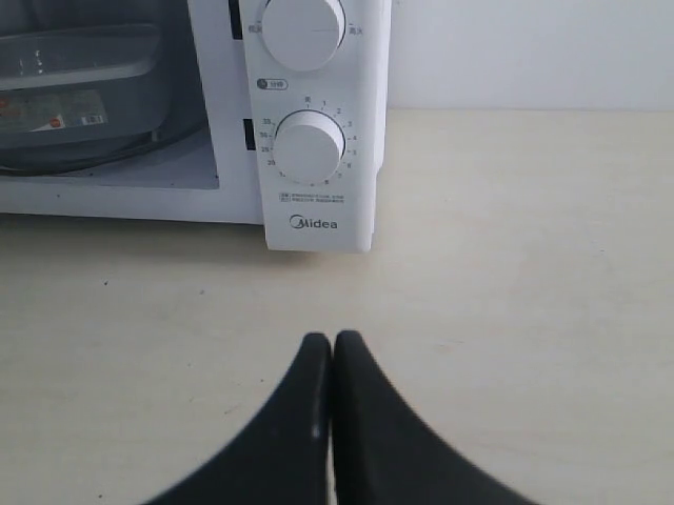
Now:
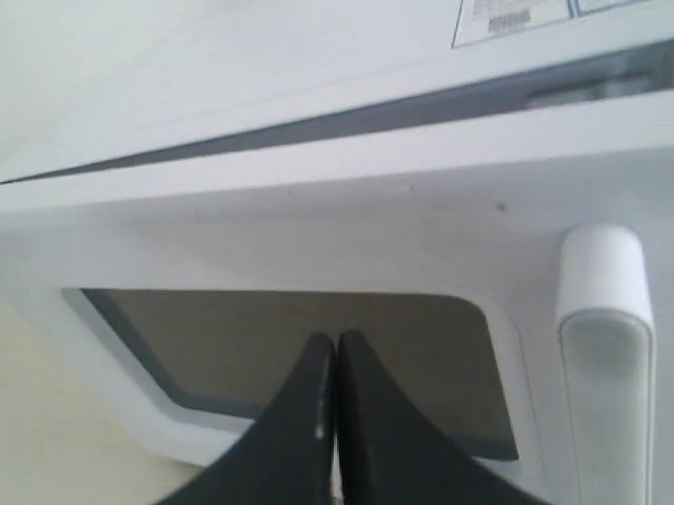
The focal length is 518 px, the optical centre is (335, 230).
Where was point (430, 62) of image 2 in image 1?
out of view
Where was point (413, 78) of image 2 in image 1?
out of view
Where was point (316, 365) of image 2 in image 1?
on the gripper
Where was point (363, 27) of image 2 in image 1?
out of view
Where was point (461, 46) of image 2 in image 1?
out of view
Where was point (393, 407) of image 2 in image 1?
on the gripper
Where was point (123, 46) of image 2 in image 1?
out of view
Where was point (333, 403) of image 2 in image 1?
on the gripper
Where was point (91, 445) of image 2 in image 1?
out of view
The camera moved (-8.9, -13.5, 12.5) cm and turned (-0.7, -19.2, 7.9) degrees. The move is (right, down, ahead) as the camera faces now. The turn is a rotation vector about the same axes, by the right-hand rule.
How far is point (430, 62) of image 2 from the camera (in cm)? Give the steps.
Match in image 1: out of view, so can't triangulate
Depth by eye: about 21.3 cm
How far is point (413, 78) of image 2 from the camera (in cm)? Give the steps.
Match in image 1: out of view, so can't triangulate
Depth by eye: about 20.6 cm
